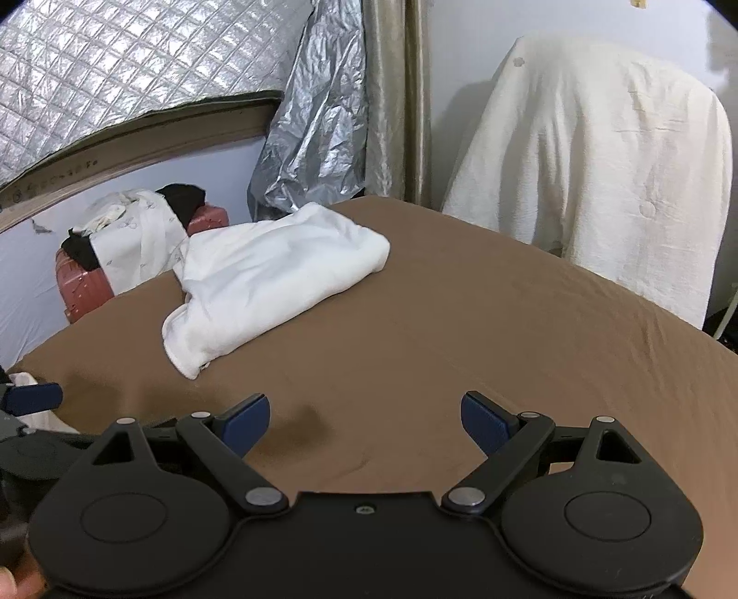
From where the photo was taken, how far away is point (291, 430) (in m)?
0.346

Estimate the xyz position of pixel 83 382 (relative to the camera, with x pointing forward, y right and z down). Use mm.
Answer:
(378, -418, 100)

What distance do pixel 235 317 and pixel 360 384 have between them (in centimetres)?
19.5

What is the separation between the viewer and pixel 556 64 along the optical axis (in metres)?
0.602

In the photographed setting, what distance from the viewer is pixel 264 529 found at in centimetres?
4.7

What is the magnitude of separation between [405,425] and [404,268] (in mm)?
317

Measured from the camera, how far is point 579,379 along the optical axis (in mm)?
377

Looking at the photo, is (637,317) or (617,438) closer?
(617,438)

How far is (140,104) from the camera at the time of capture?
0.573m

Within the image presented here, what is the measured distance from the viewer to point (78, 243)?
546mm

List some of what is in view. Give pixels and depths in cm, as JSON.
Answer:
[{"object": "brown bed", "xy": [461, 332], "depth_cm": 46.2}]

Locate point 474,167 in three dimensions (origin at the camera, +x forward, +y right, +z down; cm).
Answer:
(92.4, 34.3, -45.4)

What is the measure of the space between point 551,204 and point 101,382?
1.039 m

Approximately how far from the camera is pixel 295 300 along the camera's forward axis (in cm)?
50.0

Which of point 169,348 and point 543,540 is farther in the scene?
point 169,348

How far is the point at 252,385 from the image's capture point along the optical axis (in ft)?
1.296

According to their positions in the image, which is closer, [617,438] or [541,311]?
[617,438]

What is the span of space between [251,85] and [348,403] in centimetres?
84.7
